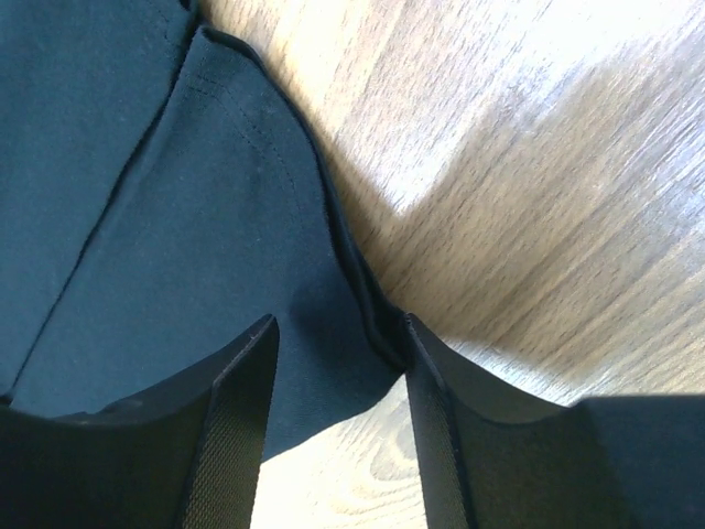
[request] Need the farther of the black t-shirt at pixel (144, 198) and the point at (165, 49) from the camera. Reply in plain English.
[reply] Between the black t-shirt at pixel (144, 198) and the point at (165, 49), the object deeper in the scene is the black t-shirt at pixel (144, 198).
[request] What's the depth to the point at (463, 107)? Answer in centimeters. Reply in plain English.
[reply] In camera coordinates, the point at (463, 107) has a depth of 11.8 centimeters.
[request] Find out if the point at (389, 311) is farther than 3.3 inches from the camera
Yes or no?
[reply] yes
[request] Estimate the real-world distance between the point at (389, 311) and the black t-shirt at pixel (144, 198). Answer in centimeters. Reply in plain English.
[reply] The Euclidean distance from the point at (389, 311) to the black t-shirt at pixel (144, 198) measures 12.6 centimeters.
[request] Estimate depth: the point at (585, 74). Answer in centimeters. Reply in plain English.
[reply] The point at (585, 74) appears at a camera distance of 10.2 centimeters.
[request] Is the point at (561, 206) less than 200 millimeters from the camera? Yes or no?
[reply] yes
